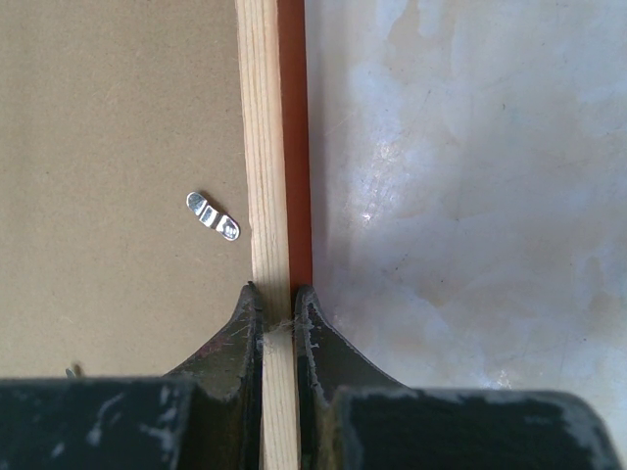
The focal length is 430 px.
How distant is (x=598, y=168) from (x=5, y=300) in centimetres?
28.3

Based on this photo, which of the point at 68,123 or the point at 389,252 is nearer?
the point at 389,252

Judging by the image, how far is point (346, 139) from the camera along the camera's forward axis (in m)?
0.138

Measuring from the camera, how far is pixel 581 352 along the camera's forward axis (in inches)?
4.89

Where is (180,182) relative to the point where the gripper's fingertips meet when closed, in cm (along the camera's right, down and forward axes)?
(-4.3, -4.3, 2.0)

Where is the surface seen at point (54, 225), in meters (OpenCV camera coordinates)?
(-0.127, -0.005, 0.201)

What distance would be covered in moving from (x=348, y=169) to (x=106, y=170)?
4.31 inches

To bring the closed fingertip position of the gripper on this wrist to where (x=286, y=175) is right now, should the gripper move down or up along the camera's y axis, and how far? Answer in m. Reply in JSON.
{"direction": "up", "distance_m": 0.040}

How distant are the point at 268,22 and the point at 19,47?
13.3cm

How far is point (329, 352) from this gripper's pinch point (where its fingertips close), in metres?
0.062

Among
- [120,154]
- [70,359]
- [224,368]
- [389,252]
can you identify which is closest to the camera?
[224,368]

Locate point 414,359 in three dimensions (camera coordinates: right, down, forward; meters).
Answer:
(0.034, 0.043, 0.146)

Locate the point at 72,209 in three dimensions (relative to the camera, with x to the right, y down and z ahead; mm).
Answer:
(-113, -12, 193)

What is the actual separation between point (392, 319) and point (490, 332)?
31 millimetres

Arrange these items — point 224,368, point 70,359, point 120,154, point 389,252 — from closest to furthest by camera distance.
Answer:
point 224,368 < point 389,252 < point 120,154 < point 70,359

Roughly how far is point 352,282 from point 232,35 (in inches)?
3.72

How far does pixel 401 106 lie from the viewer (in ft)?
0.423

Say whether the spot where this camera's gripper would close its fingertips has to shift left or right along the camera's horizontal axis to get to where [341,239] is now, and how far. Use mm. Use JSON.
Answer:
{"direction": "right", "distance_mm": 20}

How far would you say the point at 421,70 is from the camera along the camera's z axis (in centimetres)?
12.4

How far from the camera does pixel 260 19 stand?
12.3 centimetres

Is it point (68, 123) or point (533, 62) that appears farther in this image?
point (68, 123)

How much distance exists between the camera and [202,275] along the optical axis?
0.575ft

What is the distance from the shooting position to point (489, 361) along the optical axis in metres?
0.136

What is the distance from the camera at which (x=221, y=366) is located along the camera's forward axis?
7.9cm

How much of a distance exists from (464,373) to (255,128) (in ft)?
0.339

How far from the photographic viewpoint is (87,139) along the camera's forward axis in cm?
17.9

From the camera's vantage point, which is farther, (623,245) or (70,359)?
(70,359)
